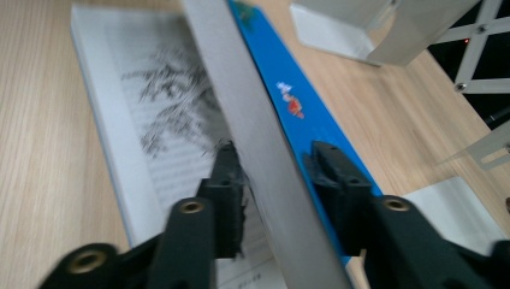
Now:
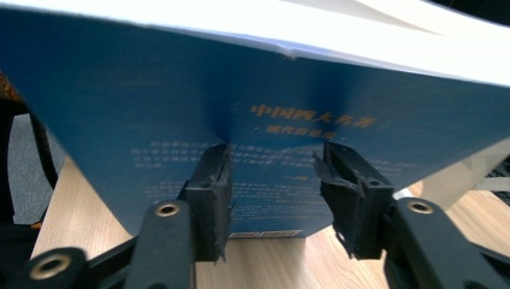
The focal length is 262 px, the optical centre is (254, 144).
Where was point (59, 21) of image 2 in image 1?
moved
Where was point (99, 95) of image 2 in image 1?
moved
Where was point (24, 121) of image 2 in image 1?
out of view
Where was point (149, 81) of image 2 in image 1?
moved
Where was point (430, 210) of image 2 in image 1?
on the gripper
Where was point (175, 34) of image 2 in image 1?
moved
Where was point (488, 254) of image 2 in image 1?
on the gripper
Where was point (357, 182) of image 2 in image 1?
on the gripper
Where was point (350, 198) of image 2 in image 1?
on the gripper
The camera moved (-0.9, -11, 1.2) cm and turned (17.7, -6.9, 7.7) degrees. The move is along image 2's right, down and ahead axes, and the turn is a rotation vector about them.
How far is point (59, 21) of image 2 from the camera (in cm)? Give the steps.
Same point in image 1: it moved, so can't triangulate
Depth by eye ≈ 6.7 cm
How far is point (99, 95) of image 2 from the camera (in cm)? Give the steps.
Same point in image 1: it moved, so can't triangulate
Depth by eye ≈ 8.9 cm
